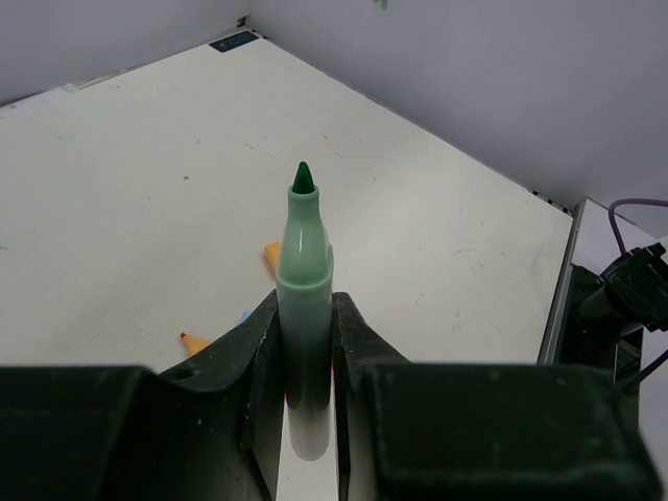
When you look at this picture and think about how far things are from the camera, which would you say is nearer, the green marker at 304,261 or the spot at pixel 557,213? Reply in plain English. the green marker at 304,261
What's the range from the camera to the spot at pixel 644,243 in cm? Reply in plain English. Somewhere near 68.5 cm.
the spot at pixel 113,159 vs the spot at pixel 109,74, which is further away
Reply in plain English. The spot at pixel 109,74, by depth.
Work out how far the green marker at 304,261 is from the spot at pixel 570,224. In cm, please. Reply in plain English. Roughly 70.8 cm.
